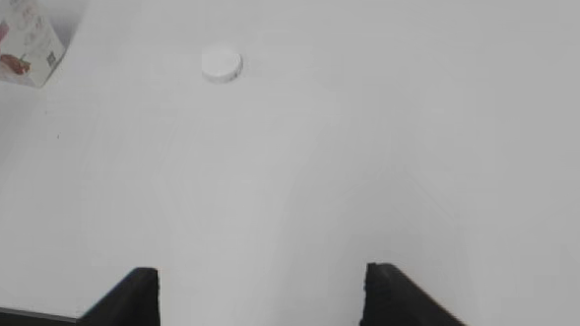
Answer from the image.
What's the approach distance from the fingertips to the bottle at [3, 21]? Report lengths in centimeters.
32.5
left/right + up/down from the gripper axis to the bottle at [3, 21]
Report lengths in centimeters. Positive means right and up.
(-20.3, 4.3)
